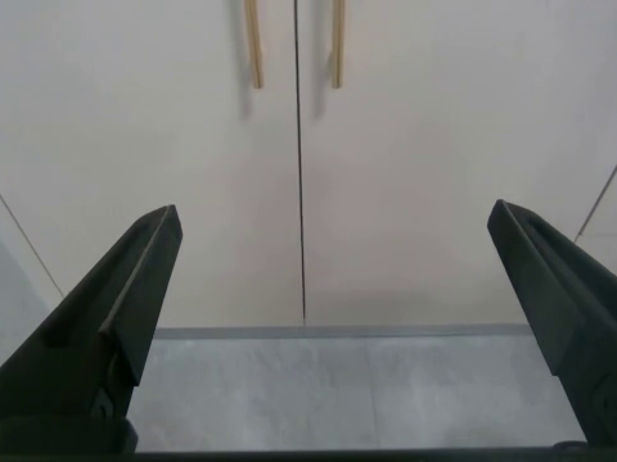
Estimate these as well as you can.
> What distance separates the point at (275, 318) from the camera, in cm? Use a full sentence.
Along the camera's viewing axis, the point at (275, 318) is 72.7 cm out.
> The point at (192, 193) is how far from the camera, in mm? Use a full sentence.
From the viewpoint of this photo, the point at (192, 193) is 547 mm away.
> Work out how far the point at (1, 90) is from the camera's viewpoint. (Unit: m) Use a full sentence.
From the viewpoint of this photo, the point at (1, 90) is 0.452 m away.
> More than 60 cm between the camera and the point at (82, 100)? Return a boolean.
False
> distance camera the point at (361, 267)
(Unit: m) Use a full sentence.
The point at (361, 267) appears at a camera distance of 0.646 m.
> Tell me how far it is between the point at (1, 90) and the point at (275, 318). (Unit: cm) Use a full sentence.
A straight line from the point at (1, 90) to the point at (275, 318) would be 49.7 cm long.
